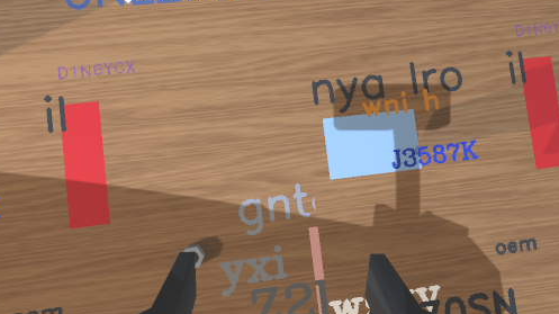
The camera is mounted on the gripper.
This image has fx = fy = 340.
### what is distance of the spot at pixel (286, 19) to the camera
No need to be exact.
232 mm

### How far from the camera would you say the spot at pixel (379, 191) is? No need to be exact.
233 mm

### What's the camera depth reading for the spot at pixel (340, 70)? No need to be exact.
234 mm

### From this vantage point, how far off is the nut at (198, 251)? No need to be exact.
214 mm

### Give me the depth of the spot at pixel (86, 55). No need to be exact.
219 mm

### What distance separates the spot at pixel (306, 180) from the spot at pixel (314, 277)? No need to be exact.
64 mm

